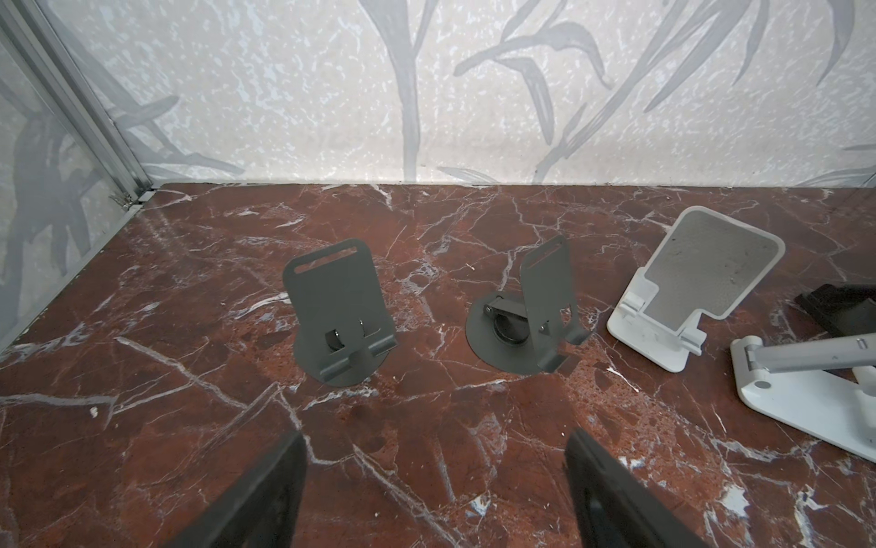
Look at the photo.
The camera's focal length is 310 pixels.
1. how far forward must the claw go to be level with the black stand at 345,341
11.4 cm
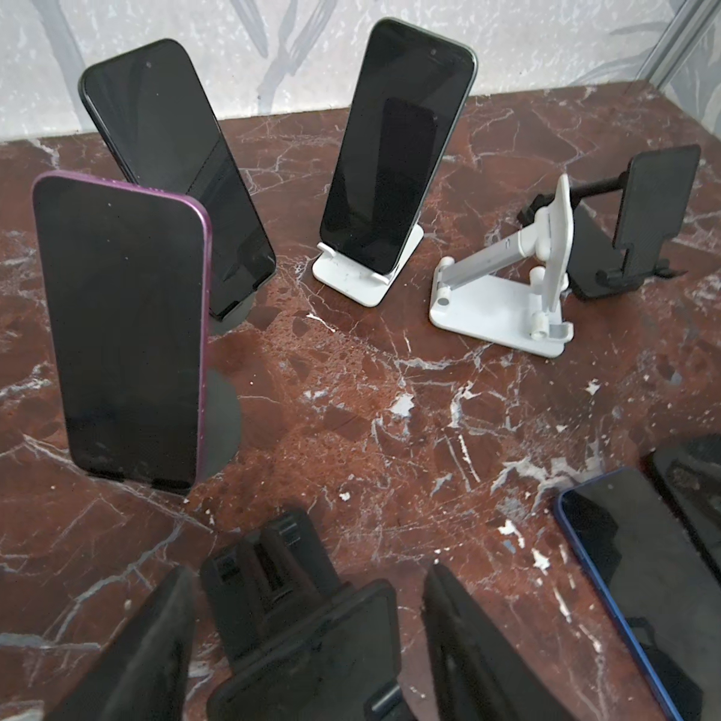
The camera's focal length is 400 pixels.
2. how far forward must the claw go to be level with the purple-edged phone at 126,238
10.3 cm
